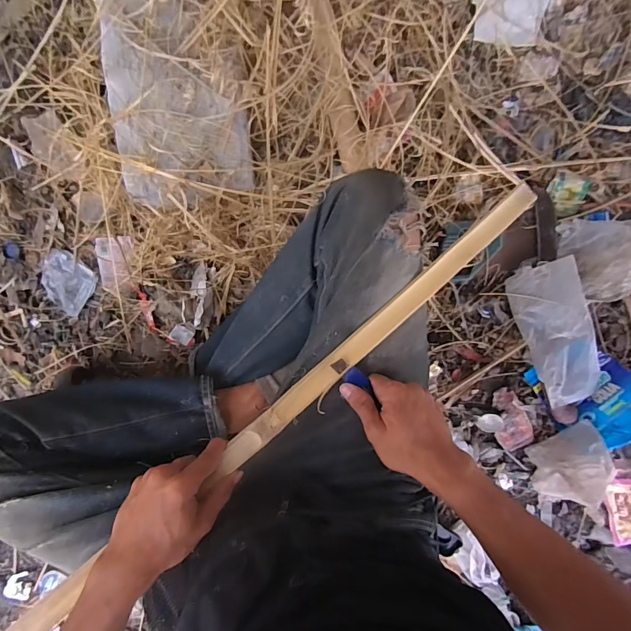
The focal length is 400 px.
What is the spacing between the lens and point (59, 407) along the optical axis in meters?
0.503

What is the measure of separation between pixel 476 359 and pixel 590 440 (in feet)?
0.722

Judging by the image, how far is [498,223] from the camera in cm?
53.5

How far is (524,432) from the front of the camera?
0.745m

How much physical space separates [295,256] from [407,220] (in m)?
0.145

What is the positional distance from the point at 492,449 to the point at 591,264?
14.11 inches

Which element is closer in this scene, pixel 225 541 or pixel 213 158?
pixel 225 541

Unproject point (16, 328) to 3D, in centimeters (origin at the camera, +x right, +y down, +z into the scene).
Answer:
(-51.6, 2.6, 63.9)

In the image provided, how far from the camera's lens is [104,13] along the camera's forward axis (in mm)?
582

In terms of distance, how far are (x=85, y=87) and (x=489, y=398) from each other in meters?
0.843

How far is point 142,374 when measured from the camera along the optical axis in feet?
2.288

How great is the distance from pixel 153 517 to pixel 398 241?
380 millimetres

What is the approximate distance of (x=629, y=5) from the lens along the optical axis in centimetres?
77.3

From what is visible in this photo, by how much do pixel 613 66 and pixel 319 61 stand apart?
494 mm

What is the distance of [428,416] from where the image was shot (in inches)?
16.59

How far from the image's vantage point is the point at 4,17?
64.7cm

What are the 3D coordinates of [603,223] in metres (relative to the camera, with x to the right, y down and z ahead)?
(0.471, -0.141, 0.748)

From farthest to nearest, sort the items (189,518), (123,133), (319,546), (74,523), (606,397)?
(606,397) → (123,133) → (74,523) → (319,546) → (189,518)

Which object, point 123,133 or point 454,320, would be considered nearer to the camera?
point 123,133

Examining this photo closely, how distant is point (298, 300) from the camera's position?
542 mm

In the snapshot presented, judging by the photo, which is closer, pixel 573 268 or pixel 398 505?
pixel 398 505

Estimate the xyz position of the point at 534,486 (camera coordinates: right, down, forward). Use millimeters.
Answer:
(398, 322, 746)

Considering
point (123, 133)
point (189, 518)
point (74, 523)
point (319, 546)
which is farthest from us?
point (123, 133)
